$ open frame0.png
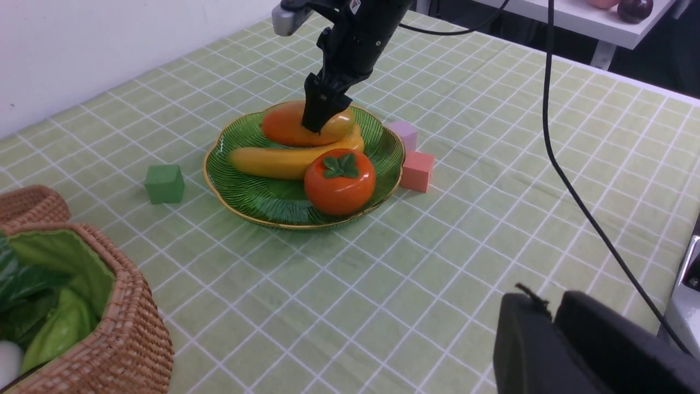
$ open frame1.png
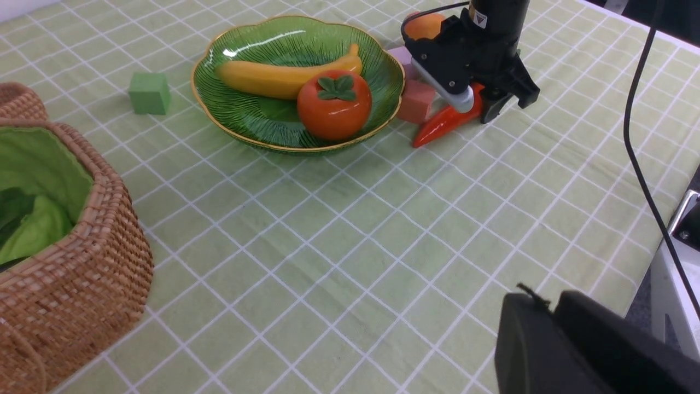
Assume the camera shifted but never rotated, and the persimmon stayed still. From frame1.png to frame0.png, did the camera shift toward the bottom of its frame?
no
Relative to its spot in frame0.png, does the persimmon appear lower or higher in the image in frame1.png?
higher
